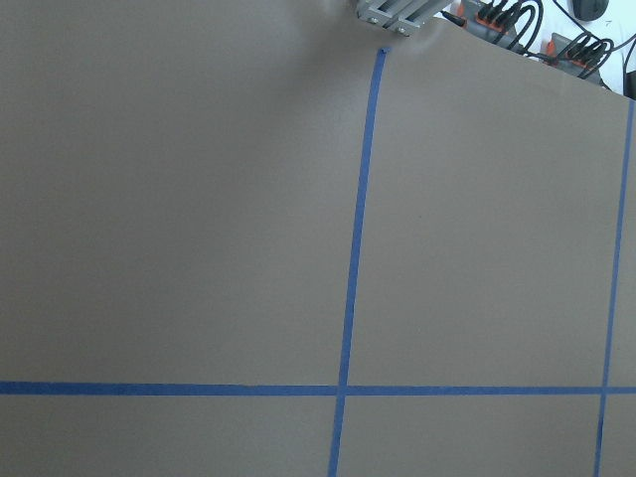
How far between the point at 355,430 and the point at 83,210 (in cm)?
32.6

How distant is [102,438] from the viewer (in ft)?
1.230

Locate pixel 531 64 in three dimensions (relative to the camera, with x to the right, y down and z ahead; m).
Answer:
(0.259, -0.216, 0.561)

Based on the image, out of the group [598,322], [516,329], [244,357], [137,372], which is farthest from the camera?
[598,322]

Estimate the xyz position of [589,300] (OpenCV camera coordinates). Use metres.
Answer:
(0.354, 0.078, 0.603)

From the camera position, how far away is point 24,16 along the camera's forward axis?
352 mm

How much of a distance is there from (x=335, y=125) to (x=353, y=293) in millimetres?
168

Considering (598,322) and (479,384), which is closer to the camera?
(479,384)

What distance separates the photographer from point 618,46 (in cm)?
77.8

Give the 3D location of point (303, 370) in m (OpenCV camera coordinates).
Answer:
(-0.014, 0.124, 0.444)

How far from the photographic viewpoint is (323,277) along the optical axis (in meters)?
0.453

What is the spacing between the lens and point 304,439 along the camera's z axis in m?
0.444

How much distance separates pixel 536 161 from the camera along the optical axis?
22.23 inches

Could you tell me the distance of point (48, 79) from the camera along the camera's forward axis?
1.179ft

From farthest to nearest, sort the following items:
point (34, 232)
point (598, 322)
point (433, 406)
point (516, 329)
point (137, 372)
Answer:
point (598, 322)
point (516, 329)
point (433, 406)
point (137, 372)
point (34, 232)

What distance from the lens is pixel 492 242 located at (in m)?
0.537

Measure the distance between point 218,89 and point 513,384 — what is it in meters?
0.464

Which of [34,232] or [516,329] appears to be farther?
[516,329]

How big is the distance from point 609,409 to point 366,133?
1.650 feet

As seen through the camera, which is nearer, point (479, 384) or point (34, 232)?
point (34, 232)

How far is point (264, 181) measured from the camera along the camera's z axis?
0.429 m

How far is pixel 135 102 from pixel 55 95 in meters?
0.059

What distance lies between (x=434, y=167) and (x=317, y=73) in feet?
0.532
